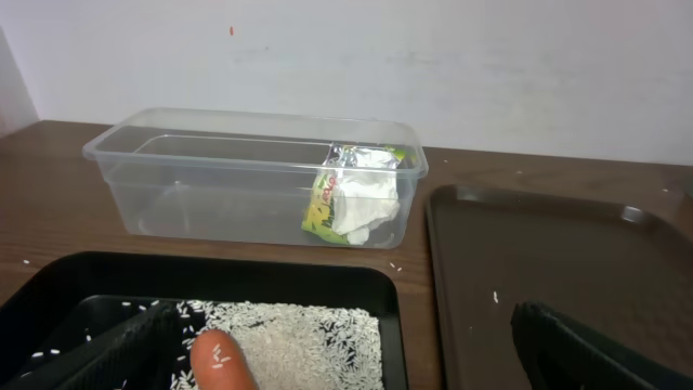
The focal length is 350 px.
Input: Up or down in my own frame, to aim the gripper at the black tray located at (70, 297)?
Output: down
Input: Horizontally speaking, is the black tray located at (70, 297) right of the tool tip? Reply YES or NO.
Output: NO
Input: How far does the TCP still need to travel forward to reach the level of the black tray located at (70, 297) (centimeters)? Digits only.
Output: 14.3
